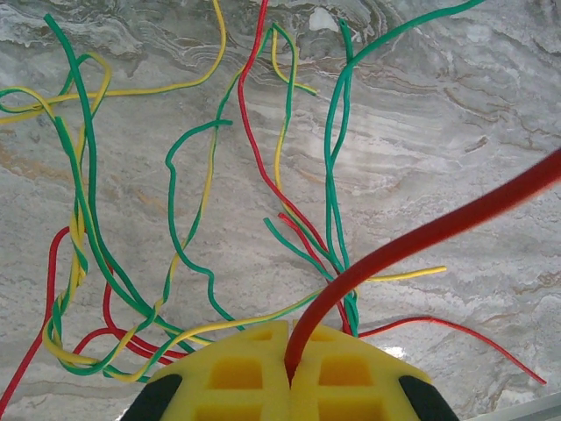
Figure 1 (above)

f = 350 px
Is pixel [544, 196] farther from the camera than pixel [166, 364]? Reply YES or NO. YES
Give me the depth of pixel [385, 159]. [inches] Roughly 9.5 inches.
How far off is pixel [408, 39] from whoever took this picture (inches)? Its depth is about 10.1 inches.
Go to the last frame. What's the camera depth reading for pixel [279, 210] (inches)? Depth: 8.7 inches.
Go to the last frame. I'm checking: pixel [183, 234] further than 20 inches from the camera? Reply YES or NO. NO
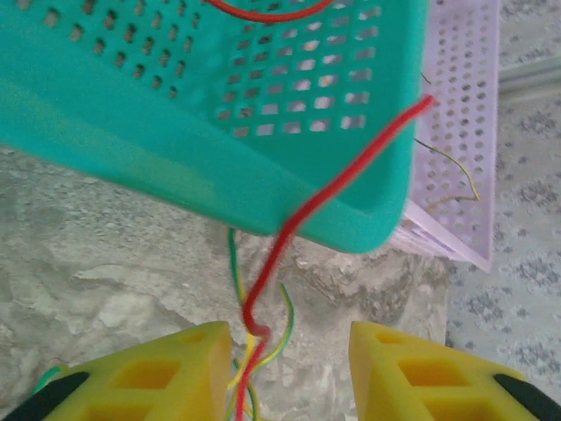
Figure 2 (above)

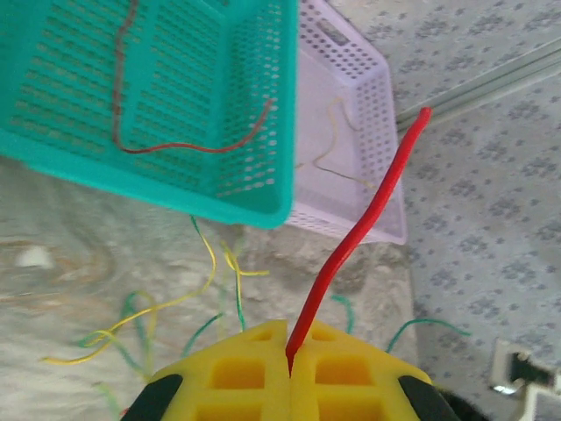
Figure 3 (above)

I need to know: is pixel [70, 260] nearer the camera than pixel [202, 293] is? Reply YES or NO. YES
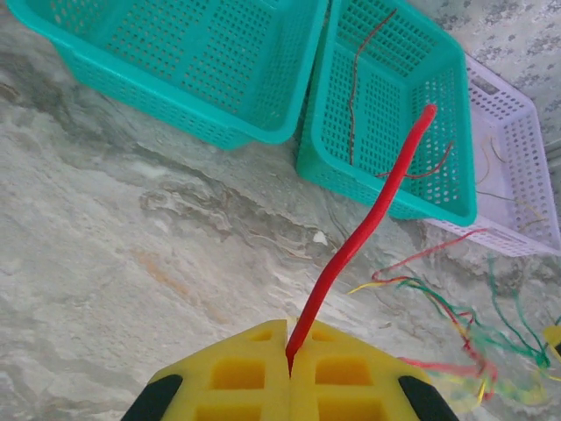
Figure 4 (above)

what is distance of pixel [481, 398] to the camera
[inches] It's roughly 19.7 inches from the lens.
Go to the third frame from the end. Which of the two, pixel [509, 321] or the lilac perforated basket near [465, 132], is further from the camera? Pixel [509, 321] sits farther back.
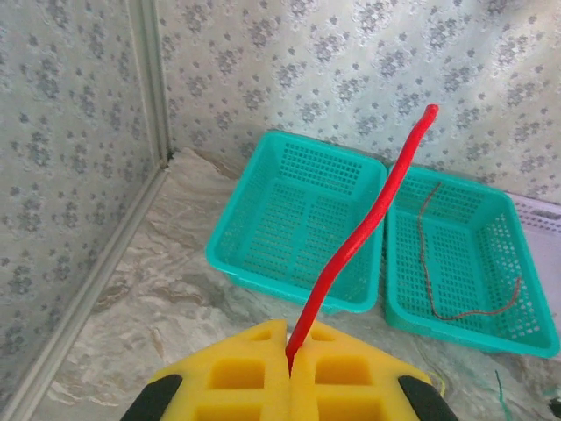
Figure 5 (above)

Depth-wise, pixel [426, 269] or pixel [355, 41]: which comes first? Pixel [355, 41] sits closer.
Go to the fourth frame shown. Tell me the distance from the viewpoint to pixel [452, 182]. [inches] It's roughly 19.3 inches from the lens.
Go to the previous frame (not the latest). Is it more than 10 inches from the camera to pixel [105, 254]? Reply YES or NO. YES
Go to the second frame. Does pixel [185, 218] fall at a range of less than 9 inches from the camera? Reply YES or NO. YES
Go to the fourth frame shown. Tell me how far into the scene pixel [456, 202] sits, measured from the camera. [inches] 18.6 inches from the camera.
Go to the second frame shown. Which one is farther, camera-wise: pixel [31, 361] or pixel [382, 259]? It would be pixel [382, 259].
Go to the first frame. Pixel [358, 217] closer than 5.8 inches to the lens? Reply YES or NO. NO
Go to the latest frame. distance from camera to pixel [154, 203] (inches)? The camera is 26.9 inches from pixel [154, 203].
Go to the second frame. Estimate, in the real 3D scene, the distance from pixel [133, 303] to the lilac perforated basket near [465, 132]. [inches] About 14.3 inches.
